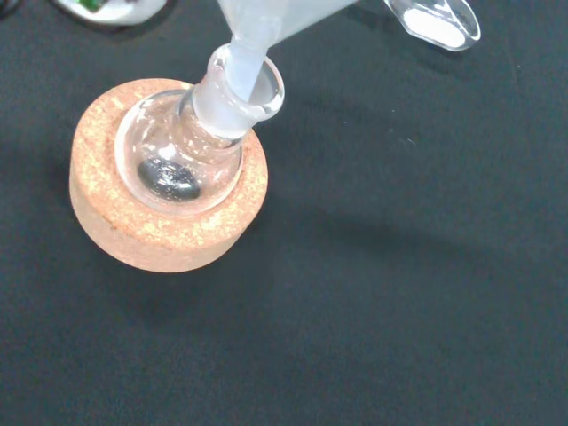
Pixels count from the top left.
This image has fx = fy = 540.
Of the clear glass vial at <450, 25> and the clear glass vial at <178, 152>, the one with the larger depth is the clear glass vial at <450, 25>.
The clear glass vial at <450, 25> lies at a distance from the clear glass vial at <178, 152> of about 24.4 centimetres.
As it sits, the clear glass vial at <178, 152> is 9.1 centimetres tall.
